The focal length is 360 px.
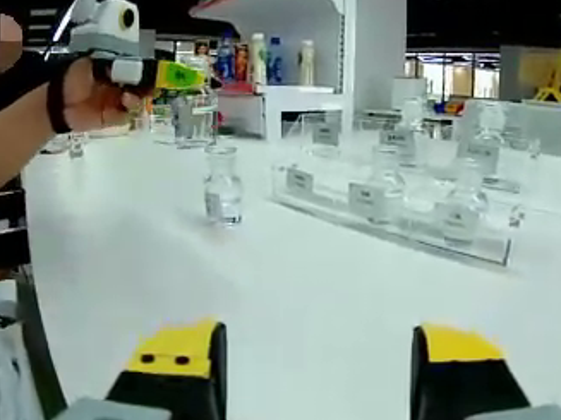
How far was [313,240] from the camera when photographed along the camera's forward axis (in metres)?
0.396

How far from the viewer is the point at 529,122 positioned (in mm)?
937

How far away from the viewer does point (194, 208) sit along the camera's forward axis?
49.7 cm

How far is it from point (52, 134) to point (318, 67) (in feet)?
3.615

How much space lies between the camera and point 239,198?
1.434 feet

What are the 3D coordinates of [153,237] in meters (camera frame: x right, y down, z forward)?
(-0.145, 0.034, 0.396)

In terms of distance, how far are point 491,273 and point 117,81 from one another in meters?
0.410

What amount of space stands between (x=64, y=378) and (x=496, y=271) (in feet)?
1.183

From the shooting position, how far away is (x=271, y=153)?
35.08 inches

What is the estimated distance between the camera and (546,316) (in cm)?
21.9

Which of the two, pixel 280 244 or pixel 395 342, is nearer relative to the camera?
pixel 395 342

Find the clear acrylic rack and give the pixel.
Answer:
[397, 208]

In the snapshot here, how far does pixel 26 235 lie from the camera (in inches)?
23.36

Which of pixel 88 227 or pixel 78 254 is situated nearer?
pixel 78 254

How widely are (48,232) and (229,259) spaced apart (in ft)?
0.792

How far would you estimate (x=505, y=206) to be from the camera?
0.319 m

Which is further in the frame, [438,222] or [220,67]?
[220,67]

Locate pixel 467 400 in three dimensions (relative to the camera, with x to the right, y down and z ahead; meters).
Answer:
(0.040, 0.046, 0.067)
